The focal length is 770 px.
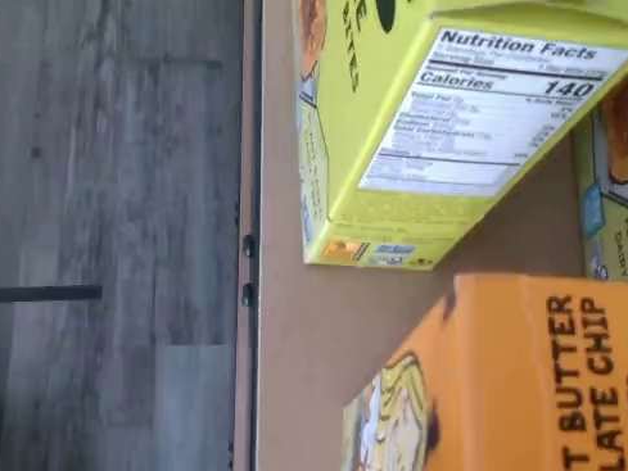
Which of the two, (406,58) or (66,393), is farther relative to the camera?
(66,393)

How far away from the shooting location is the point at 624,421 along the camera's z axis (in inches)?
4.81

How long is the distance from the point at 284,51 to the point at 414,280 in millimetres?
108

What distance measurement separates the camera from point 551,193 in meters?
0.304

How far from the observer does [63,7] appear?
1159 mm

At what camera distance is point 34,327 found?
0.980m

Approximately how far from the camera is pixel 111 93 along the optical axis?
43.79 inches

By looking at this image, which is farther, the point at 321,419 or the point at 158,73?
the point at 158,73

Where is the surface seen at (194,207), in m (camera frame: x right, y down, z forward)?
(-0.161, -0.038, 1.059)

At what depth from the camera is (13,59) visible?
1.120 meters

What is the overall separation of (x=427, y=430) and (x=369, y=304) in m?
0.141

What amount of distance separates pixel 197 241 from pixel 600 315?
3.066 feet

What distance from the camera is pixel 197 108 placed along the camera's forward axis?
3.660ft

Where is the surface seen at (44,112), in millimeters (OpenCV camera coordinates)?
(-368, -168, 1092)

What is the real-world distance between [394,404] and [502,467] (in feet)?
0.181

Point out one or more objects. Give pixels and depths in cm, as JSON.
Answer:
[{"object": "green box", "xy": [470, 90], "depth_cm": 17.1}, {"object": "orange box", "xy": [572, 438], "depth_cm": 12.0}, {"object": "wooden board", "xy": [315, 361], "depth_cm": 27.4}]

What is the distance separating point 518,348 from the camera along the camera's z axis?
0.125 metres

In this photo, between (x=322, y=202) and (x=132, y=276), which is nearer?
(x=322, y=202)
